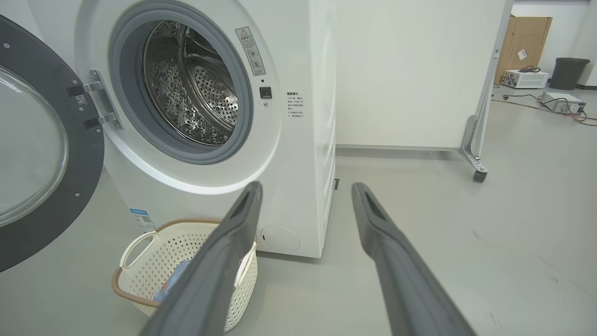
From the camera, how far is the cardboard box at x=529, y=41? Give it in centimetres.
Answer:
208.3
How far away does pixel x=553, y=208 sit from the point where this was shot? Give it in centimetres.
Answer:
73.5
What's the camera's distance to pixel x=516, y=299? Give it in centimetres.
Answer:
49.9
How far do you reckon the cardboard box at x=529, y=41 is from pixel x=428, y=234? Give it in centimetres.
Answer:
276.6
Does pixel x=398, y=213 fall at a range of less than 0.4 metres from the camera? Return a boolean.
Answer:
False
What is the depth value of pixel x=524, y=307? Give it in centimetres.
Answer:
48.2
